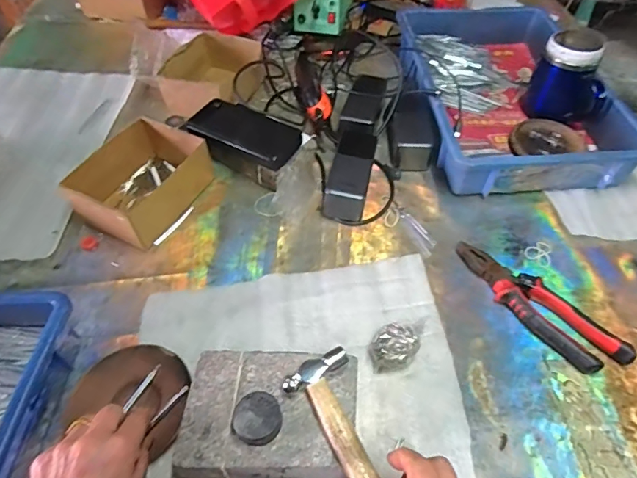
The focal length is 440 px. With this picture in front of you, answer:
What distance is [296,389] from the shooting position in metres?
0.389

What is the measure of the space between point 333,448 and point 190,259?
0.984 feet

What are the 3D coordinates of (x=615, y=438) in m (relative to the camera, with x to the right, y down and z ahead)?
(0.293, 0.197, 0.423)

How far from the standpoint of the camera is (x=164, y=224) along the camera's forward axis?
1.888ft

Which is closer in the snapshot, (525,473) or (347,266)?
(525,473)

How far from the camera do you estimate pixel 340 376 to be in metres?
0.402

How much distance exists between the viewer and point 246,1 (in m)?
0.776

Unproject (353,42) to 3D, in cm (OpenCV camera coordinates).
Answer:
(6.9, -38.3, 84.8)

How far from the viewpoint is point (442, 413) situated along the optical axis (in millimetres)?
438

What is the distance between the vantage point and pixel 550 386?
0.455 m

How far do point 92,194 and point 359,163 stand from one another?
35.6cm

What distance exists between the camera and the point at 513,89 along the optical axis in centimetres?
76.7

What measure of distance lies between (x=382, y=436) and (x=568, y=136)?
55.3 centimetres

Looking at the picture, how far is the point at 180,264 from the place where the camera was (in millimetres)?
555

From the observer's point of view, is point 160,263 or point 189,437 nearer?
point 189,437

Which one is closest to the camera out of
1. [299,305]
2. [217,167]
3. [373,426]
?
[373,426]

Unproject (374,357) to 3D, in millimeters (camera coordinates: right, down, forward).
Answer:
(61, 127, 472)

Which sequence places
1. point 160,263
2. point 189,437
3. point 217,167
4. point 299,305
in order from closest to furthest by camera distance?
point 189,437 < point 299,305 < point 160,263 < point 217,167

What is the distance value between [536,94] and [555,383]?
0.473 metres

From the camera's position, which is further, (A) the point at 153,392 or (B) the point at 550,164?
(B) the point at 550,164

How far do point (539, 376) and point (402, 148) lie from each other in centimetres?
35.0

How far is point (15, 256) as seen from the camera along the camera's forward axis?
1.836ft

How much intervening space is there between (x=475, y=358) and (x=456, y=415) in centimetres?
7.1
